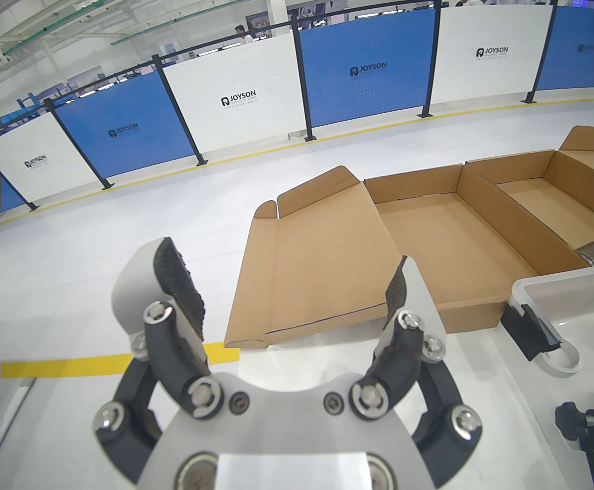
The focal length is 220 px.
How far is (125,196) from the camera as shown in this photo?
2.49 m

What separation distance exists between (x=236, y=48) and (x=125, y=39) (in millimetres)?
1423

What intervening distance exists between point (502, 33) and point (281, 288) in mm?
3790

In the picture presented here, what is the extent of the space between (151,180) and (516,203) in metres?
3.15

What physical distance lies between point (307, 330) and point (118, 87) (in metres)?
3.32

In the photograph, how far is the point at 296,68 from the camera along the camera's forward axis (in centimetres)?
221.0

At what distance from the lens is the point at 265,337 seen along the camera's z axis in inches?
11.41

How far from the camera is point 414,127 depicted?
7.710 feet

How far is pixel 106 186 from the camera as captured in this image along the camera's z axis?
9.626ft

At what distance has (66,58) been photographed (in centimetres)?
243.0

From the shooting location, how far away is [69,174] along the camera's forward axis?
9.444 feet

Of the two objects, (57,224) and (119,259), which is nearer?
(119,259)

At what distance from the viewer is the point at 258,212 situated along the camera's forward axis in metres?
0.53

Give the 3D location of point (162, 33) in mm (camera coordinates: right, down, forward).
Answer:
(-1436, -2448, 2342)

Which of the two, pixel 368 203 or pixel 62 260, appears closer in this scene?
pixel 368 203

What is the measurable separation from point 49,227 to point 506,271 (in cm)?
369.4

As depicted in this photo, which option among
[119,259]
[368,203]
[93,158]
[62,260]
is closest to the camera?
[368,203]

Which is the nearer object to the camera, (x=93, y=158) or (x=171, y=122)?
(x=171, y=122)

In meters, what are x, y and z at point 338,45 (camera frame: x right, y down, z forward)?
(0.499, -2.003, 2.096)

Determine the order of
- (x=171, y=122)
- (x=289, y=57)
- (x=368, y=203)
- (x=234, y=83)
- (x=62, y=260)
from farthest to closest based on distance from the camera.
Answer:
(x=171, y=122), (x=234, y=83), (x=289, y=57), (x=62, y=260), (x=368, y=203)

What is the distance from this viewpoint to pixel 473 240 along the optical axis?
373mm

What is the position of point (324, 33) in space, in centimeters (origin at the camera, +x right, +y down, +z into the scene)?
(35.7, -206.8, 203.4)

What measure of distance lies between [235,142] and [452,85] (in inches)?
105.67
